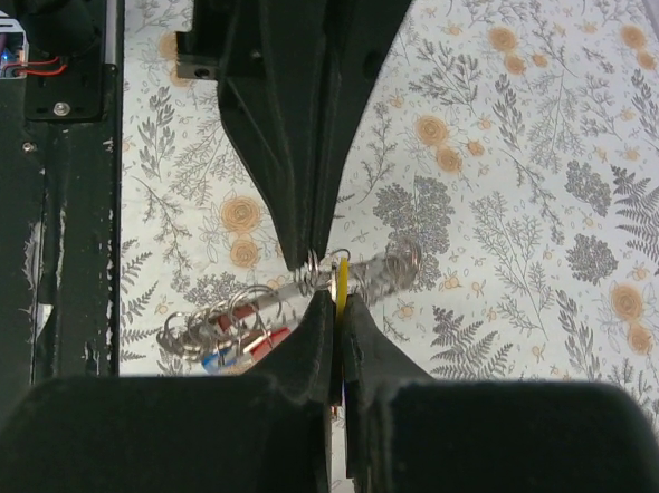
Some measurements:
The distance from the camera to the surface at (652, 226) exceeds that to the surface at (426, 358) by 8.0 centimeters.
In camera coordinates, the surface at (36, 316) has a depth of 38.8 centimeters.
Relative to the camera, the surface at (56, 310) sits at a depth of 39.2 centimeters.
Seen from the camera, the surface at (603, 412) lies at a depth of 3.2 centimeters.
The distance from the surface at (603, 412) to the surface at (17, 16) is 51.4 centimeters.
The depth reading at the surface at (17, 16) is 39.2 centimeters.
